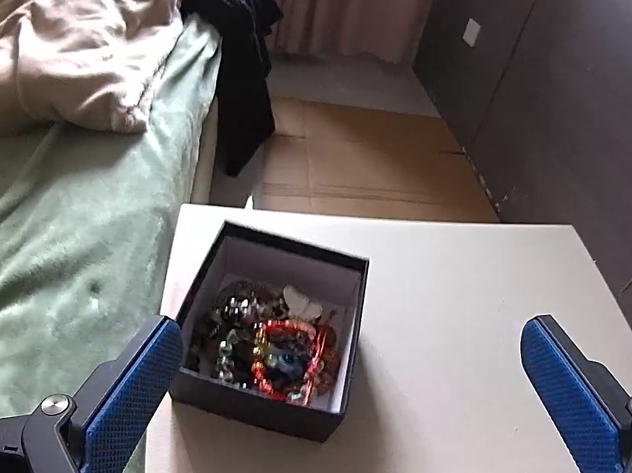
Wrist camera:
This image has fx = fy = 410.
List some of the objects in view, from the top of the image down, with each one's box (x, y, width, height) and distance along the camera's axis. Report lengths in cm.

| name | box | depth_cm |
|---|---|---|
| brown cardboard sheet | [257, 97, 241, 125] | 119.9 |
| black open box | [170, 222, 198, 220] | 28.9 |
| red beaded bracelet | [252, 319, 74, 87] | 23.6 |

